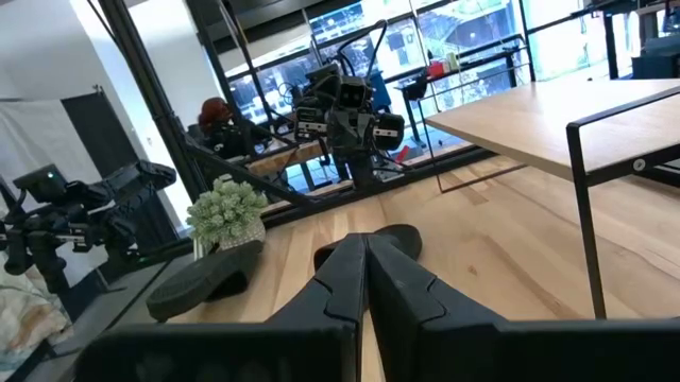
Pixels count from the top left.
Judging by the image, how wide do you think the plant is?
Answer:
13.7 cm
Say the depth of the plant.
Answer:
63.2 cm
